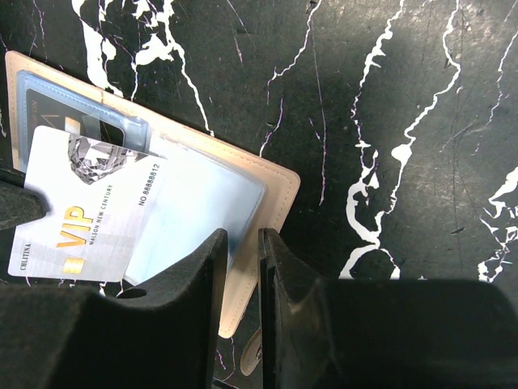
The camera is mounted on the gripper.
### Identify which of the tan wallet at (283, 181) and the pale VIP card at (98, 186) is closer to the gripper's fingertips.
The tan wallet.

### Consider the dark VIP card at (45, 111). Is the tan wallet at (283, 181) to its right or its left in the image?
Right.

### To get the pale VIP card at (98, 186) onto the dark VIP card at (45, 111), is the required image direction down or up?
Up.

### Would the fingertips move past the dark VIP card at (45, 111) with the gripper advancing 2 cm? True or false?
False.

